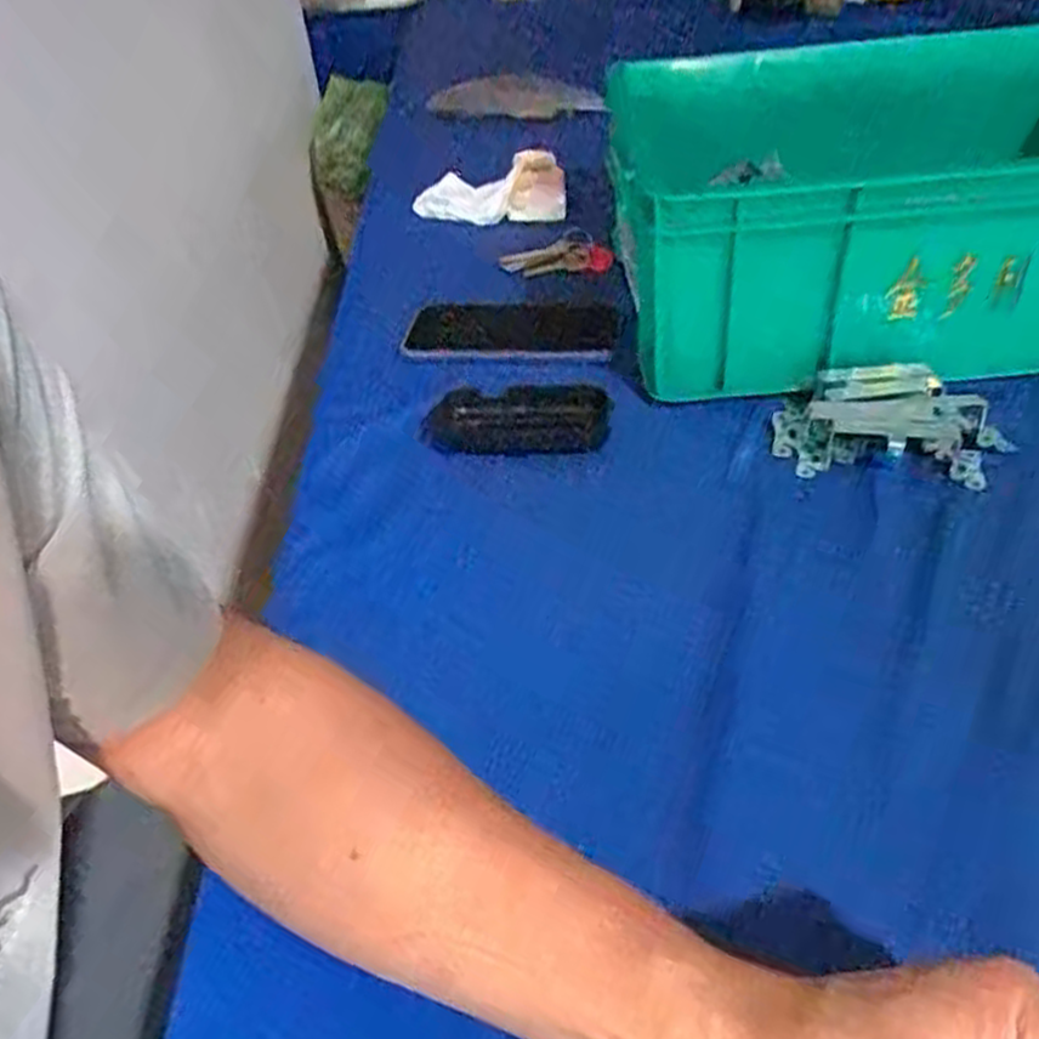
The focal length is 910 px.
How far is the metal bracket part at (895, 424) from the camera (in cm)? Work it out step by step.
Edge pixels: (770, 426), (1013, 445)
Physical size: about 15.0 cm
Apparent size = sqrt((1013 - 770)^2 + (445 - 426)^2) = 244 px
Depth = focal length * physical size / apparent size = 910 * 15.0 / 244 = 55.9 cm
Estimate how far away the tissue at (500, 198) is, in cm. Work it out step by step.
Edge pixels: (415, 198), (566, 189)
Physical size: about 14.9 cm
Apparent size = sqrt((566 - 415)^2 + (198 - 189)^2) = 151 px
Depth = focal length * physical size / apparent size = 910 * 14.9 / 151 = 89.8 cm
